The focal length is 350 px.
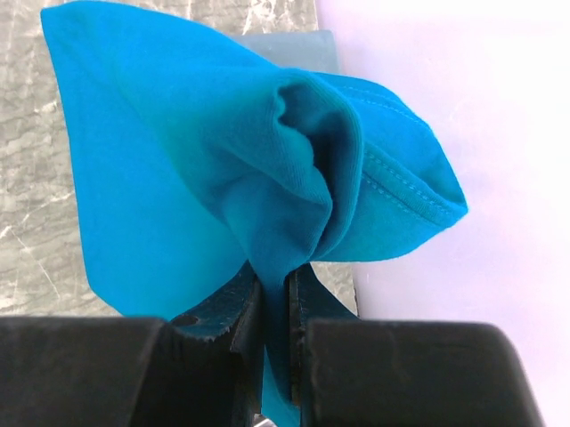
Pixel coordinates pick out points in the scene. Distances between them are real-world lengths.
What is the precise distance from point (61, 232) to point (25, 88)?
117 millimetres

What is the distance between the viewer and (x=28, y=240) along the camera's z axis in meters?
0.276

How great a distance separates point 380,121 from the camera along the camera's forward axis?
0.378 feet

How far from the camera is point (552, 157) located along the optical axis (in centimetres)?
28.5

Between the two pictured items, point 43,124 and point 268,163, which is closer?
point 268,163

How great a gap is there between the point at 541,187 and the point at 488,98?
0.091m

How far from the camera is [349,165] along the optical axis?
10.1 centimetres

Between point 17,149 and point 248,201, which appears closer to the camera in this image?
point 248,201

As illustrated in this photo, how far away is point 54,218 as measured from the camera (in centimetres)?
28.5

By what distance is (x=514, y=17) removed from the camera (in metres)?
0.285

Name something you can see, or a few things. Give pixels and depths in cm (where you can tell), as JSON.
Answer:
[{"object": "bright teal-blue t-shirt", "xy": [178, 178]}, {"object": "slate-blue t-shirt", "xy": [285, 40], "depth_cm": 38.0}]

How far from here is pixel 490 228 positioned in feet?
1.112

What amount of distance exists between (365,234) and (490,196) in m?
0.267

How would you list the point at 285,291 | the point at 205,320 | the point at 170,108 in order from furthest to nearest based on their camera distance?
the point at 170,108 → the point at 285,291 → the point at 205,320

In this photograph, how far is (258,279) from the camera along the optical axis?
104 mm

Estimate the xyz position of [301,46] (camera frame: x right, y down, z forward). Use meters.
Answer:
(0.011, -0.185, 0.390)

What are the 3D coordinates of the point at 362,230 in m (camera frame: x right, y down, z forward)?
(0.024, 0.007, 0.122)

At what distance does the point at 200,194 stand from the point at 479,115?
0.967 ft
